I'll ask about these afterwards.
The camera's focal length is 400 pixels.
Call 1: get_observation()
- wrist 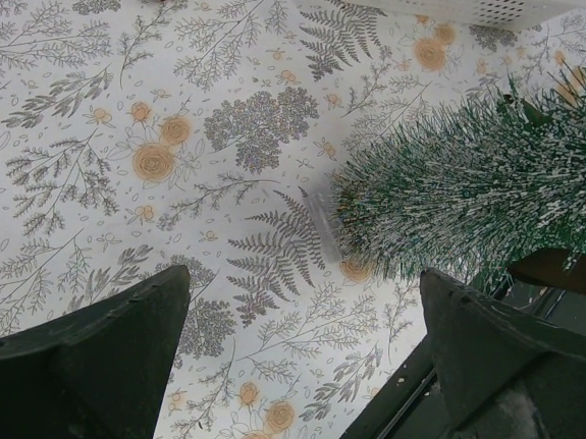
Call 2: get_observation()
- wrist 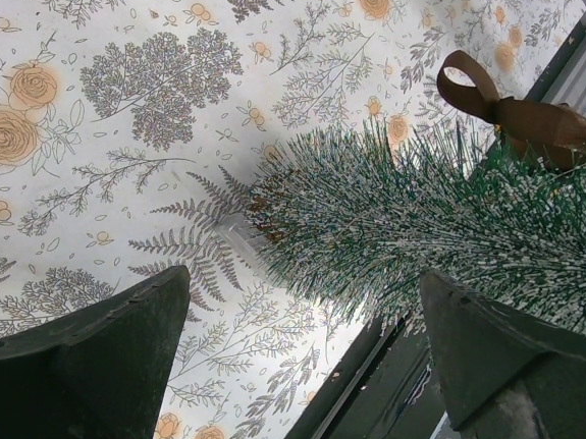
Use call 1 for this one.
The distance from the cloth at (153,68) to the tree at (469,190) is 354 mm.
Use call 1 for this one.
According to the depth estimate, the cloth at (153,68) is 425 mm from the camera.
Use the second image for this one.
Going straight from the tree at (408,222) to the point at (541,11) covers 566 mm.
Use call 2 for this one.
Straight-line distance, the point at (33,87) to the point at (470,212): 299 mm.
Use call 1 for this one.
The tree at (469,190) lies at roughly 211 mm from the camera.
